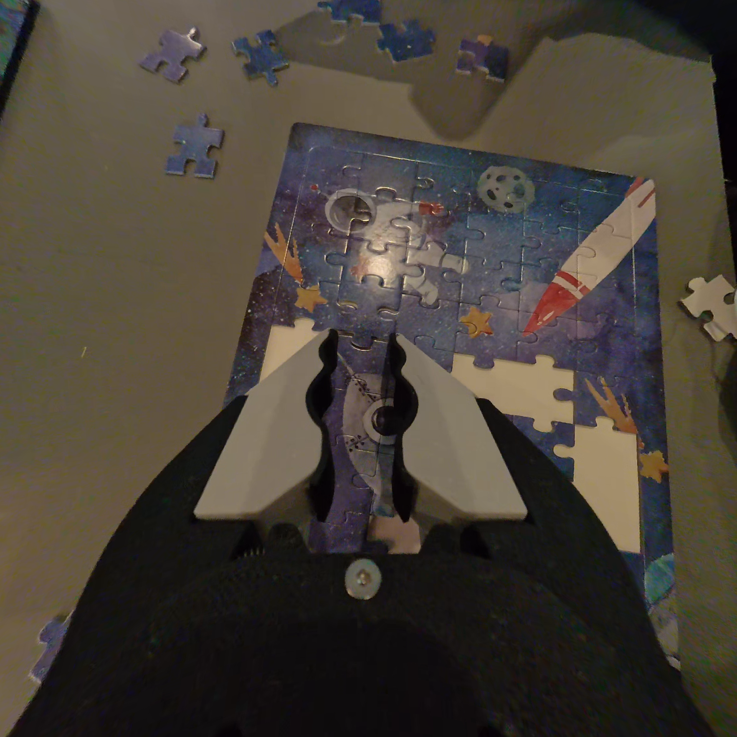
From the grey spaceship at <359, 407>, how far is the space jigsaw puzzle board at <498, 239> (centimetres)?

11.9 cm

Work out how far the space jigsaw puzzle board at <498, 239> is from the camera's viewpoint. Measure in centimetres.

17.0 cm

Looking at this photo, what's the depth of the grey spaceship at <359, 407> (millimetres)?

149 mm

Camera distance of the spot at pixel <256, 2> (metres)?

0.198 m

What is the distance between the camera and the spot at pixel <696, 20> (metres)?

0.202 m

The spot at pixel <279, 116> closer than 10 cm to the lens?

no

